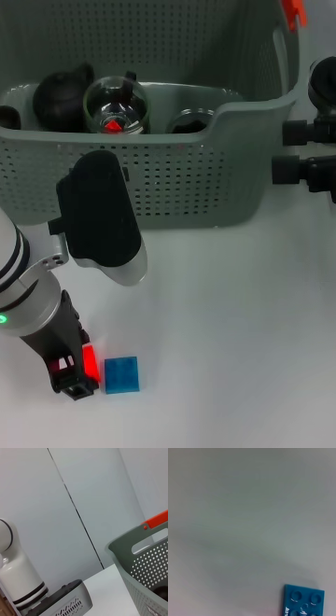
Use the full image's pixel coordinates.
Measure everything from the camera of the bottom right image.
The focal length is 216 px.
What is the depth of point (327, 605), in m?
0.188
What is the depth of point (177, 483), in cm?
21.2
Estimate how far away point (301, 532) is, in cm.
20.3
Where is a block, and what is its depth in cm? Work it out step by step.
Pixel: (303, 602)
Edge pixels: (283, 601), (323, 604)
Span in the image = √((323 - 283)² + (604 - 601)²) = 40 px
Real span ≈ 3.3 cm
Distance from the camera = focal length × real span / span in the image = 216 × 3.3 / 40 = 17.8 cm
